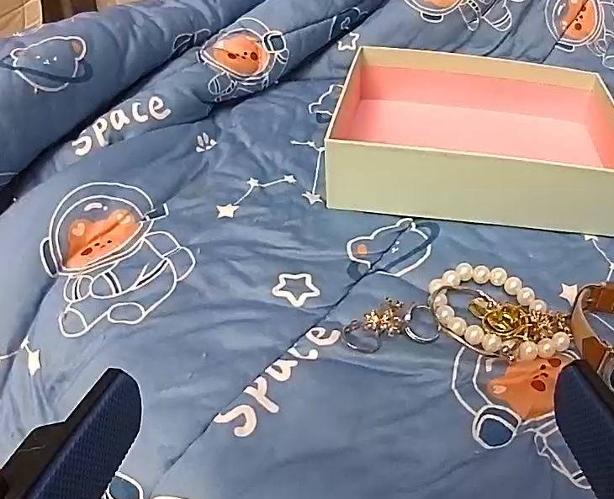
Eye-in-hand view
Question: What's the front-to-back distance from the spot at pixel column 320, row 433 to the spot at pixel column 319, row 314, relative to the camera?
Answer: about 5 centimeters

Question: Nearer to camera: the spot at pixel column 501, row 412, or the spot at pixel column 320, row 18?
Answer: the spot at pixel column 501, row 412

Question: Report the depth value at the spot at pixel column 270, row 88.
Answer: about 42 centimeters

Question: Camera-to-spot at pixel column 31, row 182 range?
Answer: about 31 centimeters

